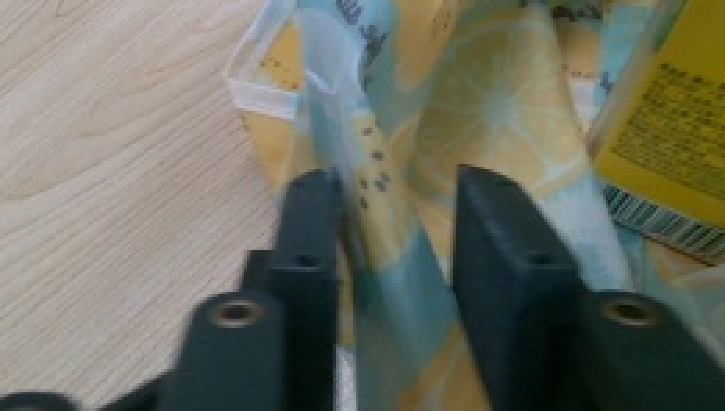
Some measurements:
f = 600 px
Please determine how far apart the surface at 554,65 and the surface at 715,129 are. Around 0.060 metres.
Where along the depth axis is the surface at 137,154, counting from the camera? Around 0.191 metres.
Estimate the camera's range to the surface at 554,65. Around 0.166 metres.
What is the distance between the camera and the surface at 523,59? Around 0.170 metres.
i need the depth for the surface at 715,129 Around 0.113 metres.
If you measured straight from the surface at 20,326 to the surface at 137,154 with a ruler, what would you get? Around 0.062 metres.
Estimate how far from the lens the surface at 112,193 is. Around 0.187 metres.
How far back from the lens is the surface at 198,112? Around 0.194 metres.
